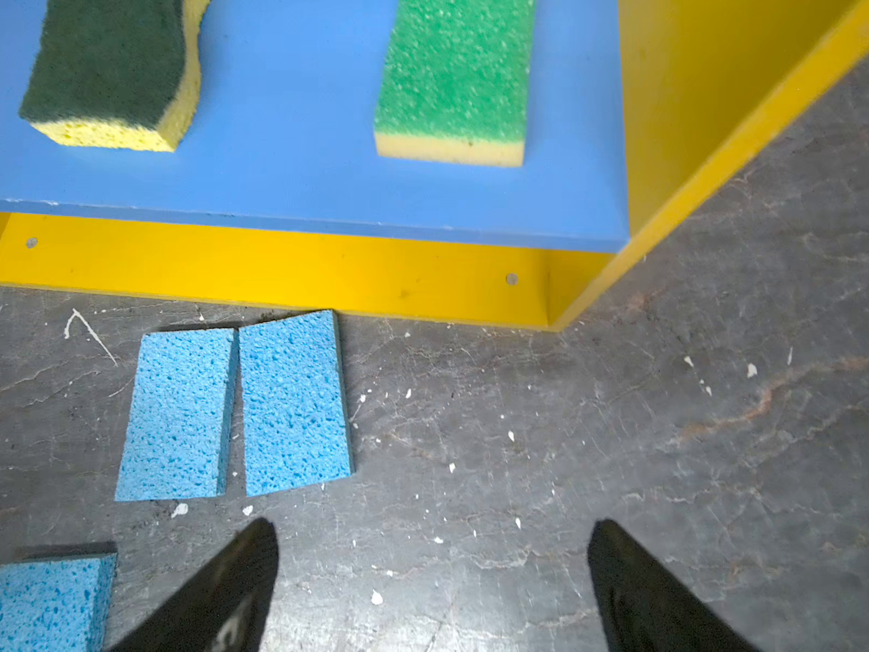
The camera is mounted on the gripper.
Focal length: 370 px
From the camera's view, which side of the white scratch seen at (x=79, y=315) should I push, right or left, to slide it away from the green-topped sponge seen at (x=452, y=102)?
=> right
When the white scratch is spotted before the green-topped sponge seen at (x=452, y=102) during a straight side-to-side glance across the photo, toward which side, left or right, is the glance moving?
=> right
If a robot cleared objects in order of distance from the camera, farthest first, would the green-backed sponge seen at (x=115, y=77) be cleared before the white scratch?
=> no
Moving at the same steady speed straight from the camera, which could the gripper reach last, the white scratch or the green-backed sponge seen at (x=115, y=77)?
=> the white scratch
